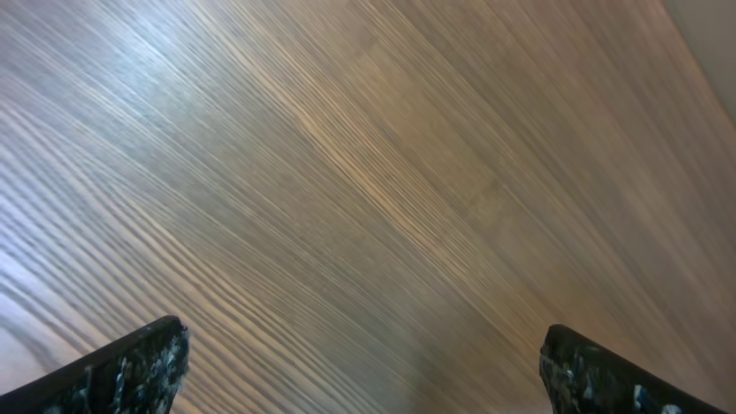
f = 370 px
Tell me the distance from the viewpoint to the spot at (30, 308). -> 9.7 inches
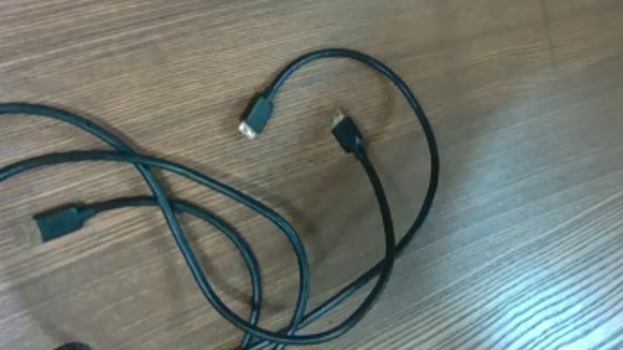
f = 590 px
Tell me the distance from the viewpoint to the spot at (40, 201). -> 12.9 inches
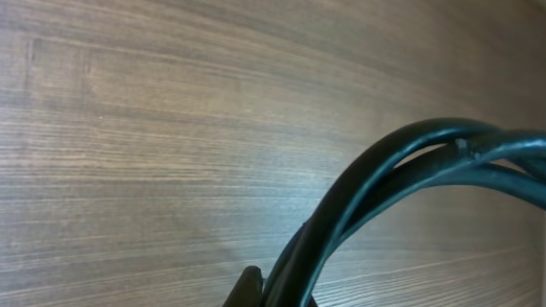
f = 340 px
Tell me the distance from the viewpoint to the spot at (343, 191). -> 3.0 inches
